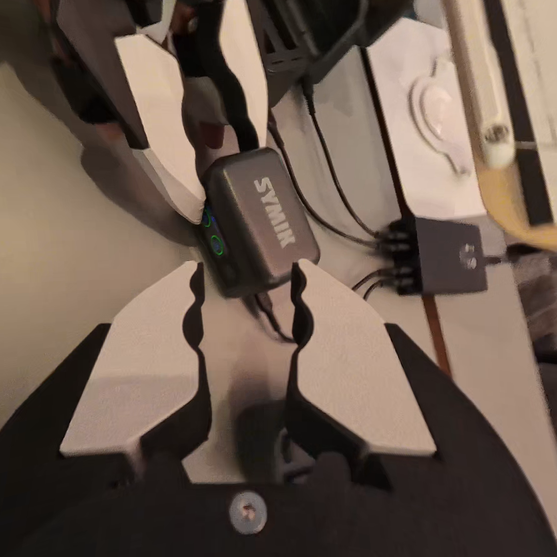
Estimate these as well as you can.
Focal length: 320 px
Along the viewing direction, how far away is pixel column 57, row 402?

The distance from the camera to pixel column 57, row 402 comes out to 2.6 inches.

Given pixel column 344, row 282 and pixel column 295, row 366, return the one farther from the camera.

As for pixel column 344, row 282 and pixel column 295, row 366, the farther away is pixel column 344, row 282.

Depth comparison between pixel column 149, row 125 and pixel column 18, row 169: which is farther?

For pixel column 149, row 125 versus pixel column 18, row 169, the deeper object is pixel column 18, row 169.

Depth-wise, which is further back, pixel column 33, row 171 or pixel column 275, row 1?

Given pixel column 33, row 171 and pixel column 275, row 1, the farther one from the lens is pixel column 275, row 1.

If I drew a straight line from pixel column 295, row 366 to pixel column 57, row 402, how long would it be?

Measured in 3D, the distance from pixel column 295, row 366 to pixel column 57, row 402 is 2.1 inches.

